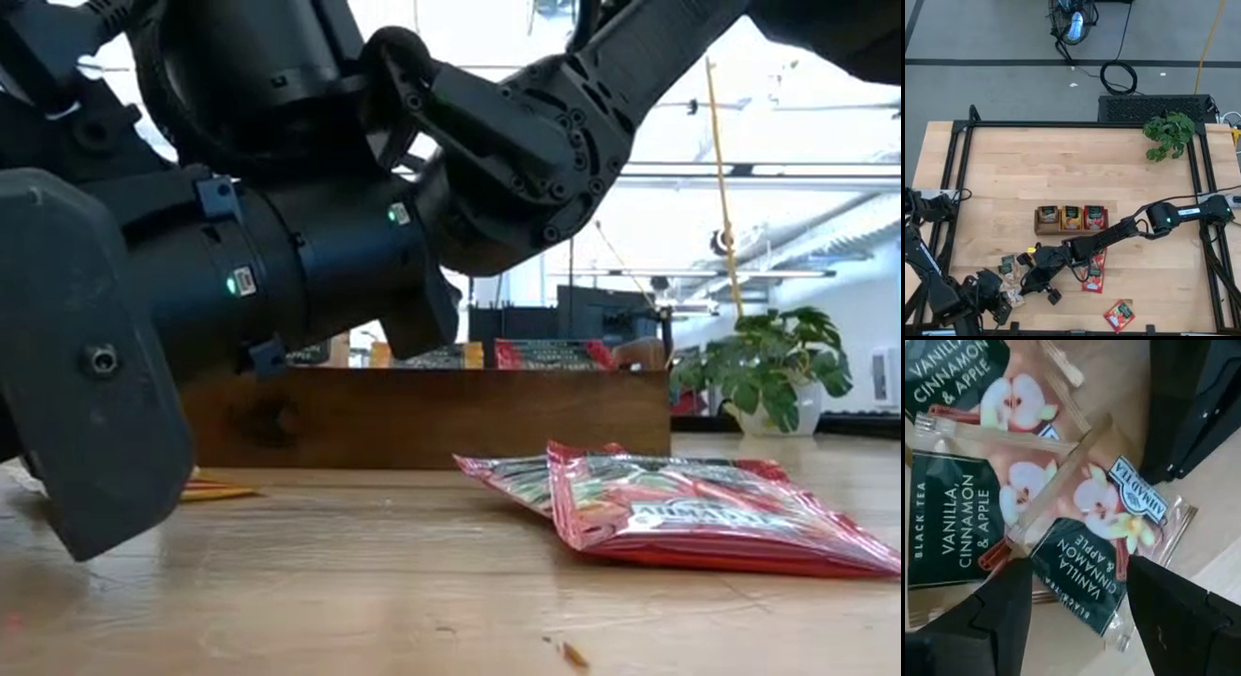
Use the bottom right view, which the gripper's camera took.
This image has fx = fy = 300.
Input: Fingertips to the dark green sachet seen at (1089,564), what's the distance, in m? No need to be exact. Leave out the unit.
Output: 0.01
